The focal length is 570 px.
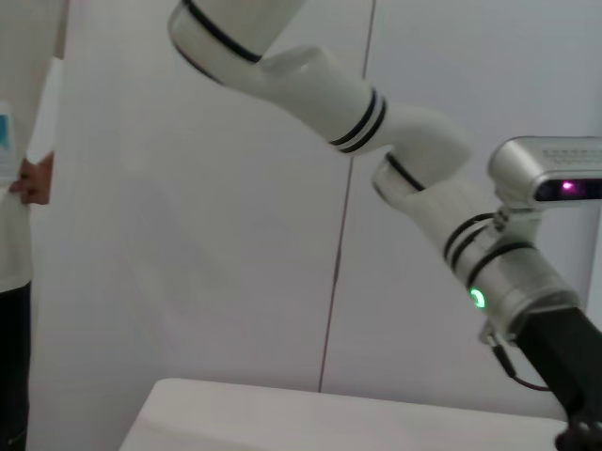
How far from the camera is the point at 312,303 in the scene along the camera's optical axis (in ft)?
2.544

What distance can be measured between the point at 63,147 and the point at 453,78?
512 millimetres

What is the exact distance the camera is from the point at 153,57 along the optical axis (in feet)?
2.323

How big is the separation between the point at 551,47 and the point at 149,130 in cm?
55.1

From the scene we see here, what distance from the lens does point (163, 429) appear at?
1.953 feet

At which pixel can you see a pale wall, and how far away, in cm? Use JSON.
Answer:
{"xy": [188, 235], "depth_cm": 73.8}

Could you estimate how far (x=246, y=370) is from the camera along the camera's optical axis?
0.772 metres

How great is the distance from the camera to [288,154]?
76.2 centimetres

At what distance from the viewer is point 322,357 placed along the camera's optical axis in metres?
0.786

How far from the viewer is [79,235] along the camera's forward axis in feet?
2.341

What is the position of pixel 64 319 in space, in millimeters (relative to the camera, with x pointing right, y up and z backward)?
(-305, -117, -722)

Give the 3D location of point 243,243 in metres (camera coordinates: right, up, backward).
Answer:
(-0.085, -0.022, -0.751)

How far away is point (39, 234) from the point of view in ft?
2.307

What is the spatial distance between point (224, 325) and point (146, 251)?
0.142 metres

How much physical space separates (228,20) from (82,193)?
41.0 centimetres
